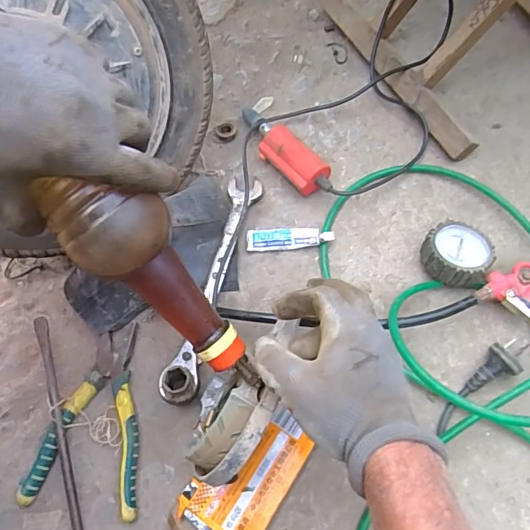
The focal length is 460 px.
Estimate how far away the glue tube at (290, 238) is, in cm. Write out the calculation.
Edge pixels: (246, 241), (334, 236)
True size ≈ 10.3 cm
Size in pixels = √((334 − 246)² + (241 − 236)²) = 88 px
Distance from the camera = focal length × true size ÷ size in pixels = 460 × 10.3 ÷ 88 = 53.8 cm
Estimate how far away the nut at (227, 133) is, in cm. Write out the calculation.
Edge pixels: (214, 132), (236, 132)
True size ≈ 2.9 cm
Size in pixels = 236 − 214 = 22 px
Distance from the camera = focal length × true size ÷ size in pixels = 460 × 2.9 ÷ 22 = 60.6 cm
